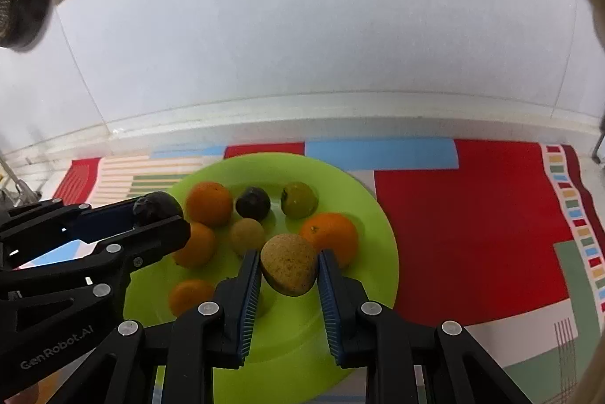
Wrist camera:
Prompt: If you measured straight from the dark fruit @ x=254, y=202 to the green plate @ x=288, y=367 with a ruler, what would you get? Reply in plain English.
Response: Between the dark fruit @ x=254, y=202 and the green plate @ x=288, y=367, the distance is 0.127 metres.

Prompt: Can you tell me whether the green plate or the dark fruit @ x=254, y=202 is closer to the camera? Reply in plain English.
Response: Between the dark fruit @ x=254, y=202 and the green plate, the nearer to the camera turns out to be the green plate.

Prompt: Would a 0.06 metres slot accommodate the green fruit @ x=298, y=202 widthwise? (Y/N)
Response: Y

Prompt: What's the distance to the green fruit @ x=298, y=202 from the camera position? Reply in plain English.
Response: The z-distance from the camera to the green fruit @ x=298, y=202 is 0.209 metres.

